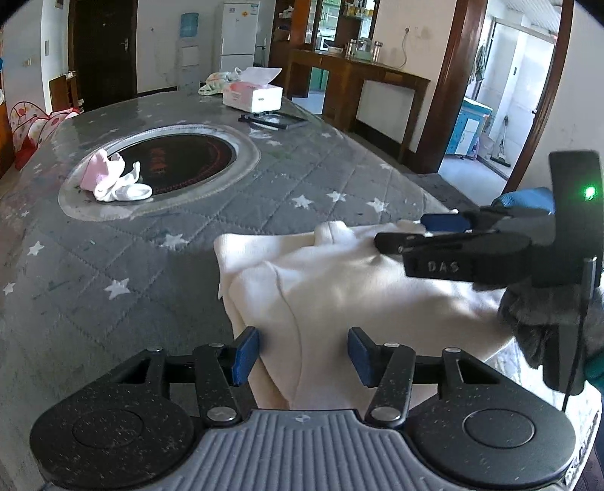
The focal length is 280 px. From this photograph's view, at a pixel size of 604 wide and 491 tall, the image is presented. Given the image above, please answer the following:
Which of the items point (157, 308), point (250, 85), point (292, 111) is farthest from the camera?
point (292, 111)

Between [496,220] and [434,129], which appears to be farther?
[434,129]

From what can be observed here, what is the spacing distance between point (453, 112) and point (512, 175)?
0.74m

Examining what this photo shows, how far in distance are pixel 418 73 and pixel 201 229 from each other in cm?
220.9

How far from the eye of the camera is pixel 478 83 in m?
2.40

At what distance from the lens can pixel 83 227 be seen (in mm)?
234

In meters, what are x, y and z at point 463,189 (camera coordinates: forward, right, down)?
(2.024, 1.331, -0.632)

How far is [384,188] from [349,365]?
26.9cm

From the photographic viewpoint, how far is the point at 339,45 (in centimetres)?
228.1

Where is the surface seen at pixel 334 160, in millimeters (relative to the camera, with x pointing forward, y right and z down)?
(397, 45, -156)

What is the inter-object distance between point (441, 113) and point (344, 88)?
32.74 inches

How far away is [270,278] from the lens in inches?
7.36

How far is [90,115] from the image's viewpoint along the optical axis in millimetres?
552

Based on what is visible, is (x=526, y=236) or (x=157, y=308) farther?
(x=157, y=308)

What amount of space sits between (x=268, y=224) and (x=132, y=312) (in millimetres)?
149

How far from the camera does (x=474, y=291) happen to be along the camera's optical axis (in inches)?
8.07

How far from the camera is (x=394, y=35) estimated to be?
5.366ft

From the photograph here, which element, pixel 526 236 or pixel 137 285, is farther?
pixel 137 285

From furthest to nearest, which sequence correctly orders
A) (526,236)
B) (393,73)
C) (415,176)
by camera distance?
(415,176), (393,73), (526,236)

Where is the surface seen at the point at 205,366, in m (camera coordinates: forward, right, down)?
(0.084, -0.033, 0.033)

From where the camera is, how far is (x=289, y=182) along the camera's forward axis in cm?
33.1

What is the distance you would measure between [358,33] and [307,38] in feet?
3.93

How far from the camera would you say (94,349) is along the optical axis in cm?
15.0
